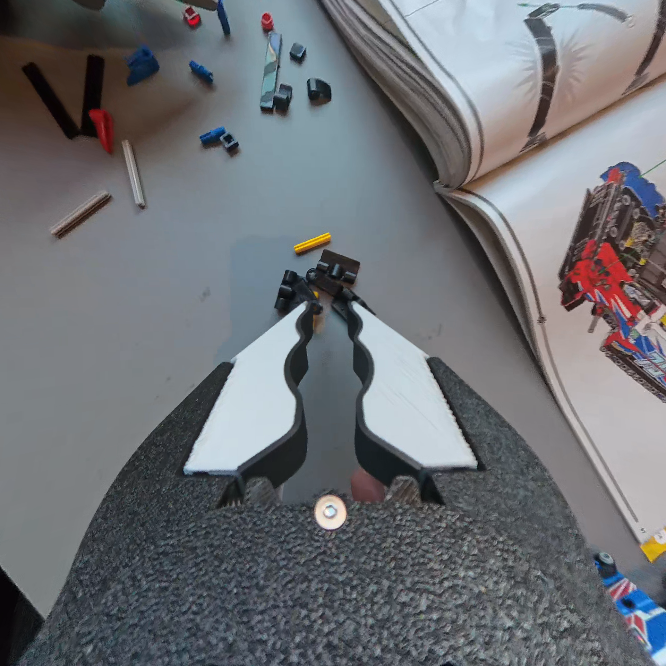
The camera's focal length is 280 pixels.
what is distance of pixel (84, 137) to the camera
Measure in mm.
approximately 167 mm
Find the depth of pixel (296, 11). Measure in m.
approximately 0.176 m
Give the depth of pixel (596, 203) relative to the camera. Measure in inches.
approximately 5.9 in
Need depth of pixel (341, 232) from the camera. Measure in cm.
approximately 17.3 cm
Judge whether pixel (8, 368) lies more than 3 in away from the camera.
yes
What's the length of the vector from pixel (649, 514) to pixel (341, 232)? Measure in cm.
approximately 26.1 cm
